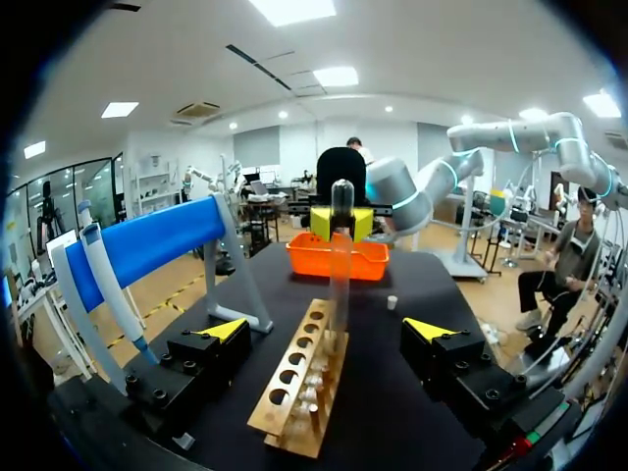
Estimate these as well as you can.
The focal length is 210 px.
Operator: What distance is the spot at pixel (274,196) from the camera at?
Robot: About 2.48 m.
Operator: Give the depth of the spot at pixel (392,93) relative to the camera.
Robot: About 2.88 m.
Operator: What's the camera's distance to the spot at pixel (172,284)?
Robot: About 1.94 m.
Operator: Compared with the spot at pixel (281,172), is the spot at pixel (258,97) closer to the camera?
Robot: Yep.
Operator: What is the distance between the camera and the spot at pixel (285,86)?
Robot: About 2.68 m.
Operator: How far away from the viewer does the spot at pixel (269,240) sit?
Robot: About 3.06 m.
